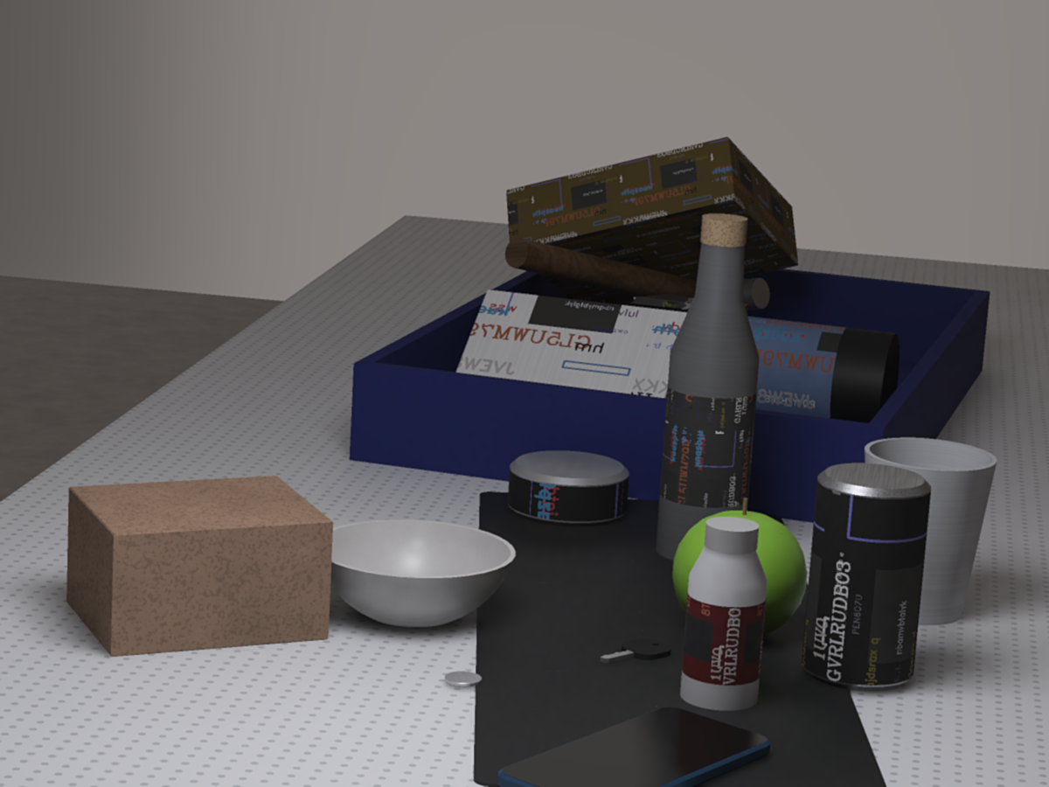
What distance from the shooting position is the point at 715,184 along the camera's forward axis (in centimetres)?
216.3

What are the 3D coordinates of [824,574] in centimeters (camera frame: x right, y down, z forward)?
(17.4, 10.5, 152.2)

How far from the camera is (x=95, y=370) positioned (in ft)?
18.035

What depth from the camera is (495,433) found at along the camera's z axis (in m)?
1.943

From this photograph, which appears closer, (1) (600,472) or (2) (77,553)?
(2) (77,553)

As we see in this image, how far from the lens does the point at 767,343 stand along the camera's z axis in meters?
2.111

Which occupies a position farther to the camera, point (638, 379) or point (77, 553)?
point (638, 379)

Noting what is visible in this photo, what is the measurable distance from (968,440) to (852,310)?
0.314m

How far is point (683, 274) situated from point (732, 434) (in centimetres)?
57.3

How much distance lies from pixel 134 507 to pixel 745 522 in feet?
1.190

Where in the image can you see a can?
[568,488]

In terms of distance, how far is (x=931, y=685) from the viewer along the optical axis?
1.550m

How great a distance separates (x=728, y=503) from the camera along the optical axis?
1.753 meters

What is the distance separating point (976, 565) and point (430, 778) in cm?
57.7

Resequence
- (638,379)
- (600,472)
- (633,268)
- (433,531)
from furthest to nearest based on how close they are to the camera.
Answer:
(633,268) → (638,379) → (600,472) → (433,531)

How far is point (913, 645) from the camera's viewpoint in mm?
1537

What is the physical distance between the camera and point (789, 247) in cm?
228.2

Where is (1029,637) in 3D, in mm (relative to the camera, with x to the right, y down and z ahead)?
(318, 154, 1650)
